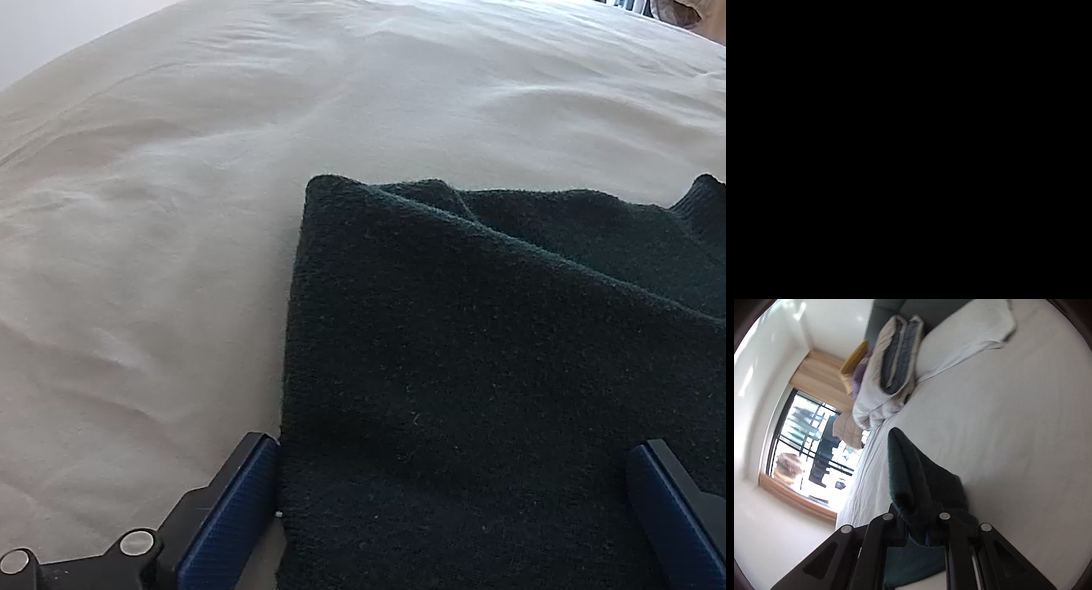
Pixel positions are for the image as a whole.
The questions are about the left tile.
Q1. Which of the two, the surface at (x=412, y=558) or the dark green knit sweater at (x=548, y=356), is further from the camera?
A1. The dark green knit sweater at (x=548, y=356) is farther.

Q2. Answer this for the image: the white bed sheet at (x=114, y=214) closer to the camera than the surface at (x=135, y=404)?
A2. No

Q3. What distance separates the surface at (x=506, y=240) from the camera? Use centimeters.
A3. It's roughly 14.0 centimeters from the lens.

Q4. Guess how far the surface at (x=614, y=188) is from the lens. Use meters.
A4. The camera is 0.207 meters from the surface at (x=614, y=188).

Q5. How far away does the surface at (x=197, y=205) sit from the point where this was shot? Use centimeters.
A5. Close to 19.0 centimeters.

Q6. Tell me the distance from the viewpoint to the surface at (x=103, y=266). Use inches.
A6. I'd estimate 6.5 inches.

